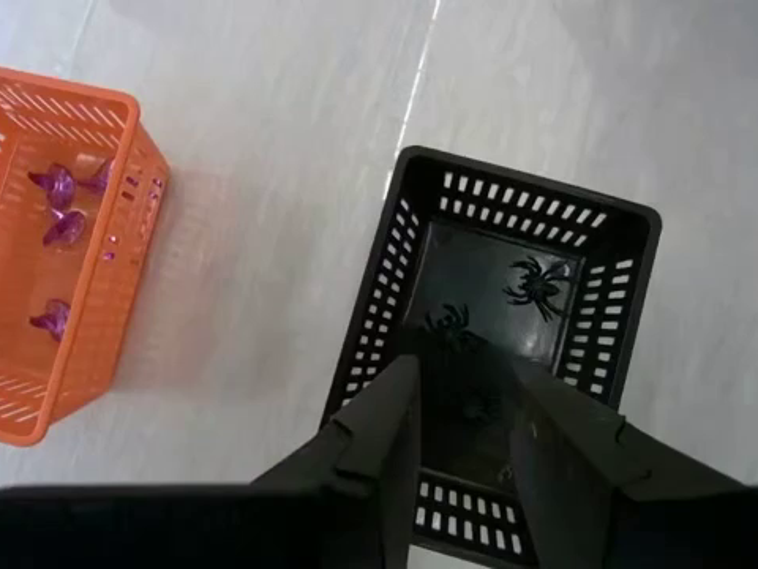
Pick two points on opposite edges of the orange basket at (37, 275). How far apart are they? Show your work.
Real span ≈ 15.5 cm
Edges: (37, 76), (37, 441)
Span in pixels = 441 - 76 = 365 px
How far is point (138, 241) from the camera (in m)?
0.251
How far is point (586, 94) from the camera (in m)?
0.271
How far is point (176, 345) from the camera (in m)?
0.264
